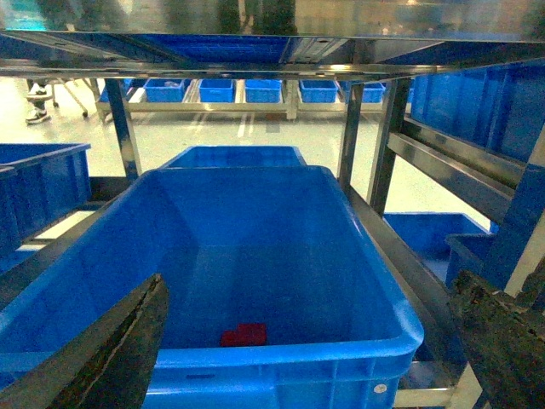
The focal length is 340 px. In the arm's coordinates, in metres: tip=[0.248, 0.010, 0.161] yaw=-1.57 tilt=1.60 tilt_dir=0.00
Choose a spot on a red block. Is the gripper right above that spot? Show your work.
Red block: at (243, 335)
Spot straight below the gripper: below the picture
Offset right in the picture ≈ -0.047 m
Offset up in the picture ≈ 0.230 m
Picture right, in the arm's axes = (cos(yaw), sin(yaw)) = (cos(-1.57), sin(-1.57)) = (0.001, -1.000)
Picture up, in the arm's axes = (-sin(yaw), cos(yaw)) = (1.000, 0.001)
Move = offset right * picture right + offset up * picture up = -0.047 * (0.001, -1.000) + 0.230 * (1.000, 0.001) = (0.230, 0.047) m
New position = tip + move = (0.248, 0.010) + (0.230, 0.047) = (0.478, 0.057) m
Length of the move = sqrt(0.230^2 + 0.047^2) = 0.235 m
Lined up (within 0.02 m)? 0.235 >= 0.02, so no
